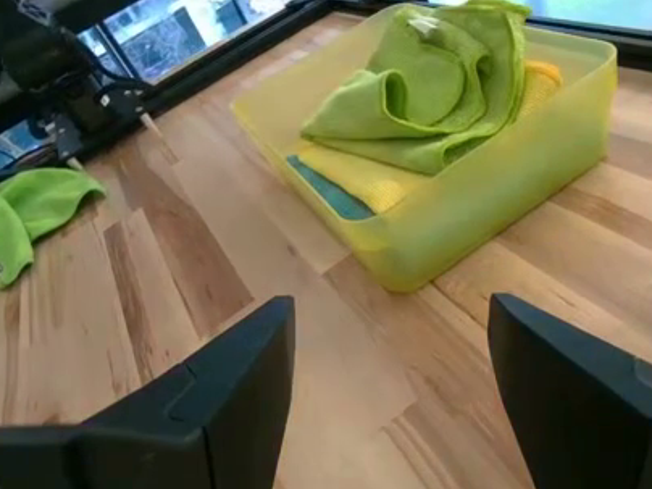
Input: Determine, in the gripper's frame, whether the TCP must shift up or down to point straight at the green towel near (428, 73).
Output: Up.
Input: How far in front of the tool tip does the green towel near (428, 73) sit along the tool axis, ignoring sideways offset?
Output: 29 centimetres.
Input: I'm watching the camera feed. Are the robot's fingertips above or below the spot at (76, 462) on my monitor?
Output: Above.
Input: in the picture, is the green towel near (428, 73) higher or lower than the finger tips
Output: Higher.
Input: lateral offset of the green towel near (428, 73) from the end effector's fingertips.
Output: Right: 5 centimetres.
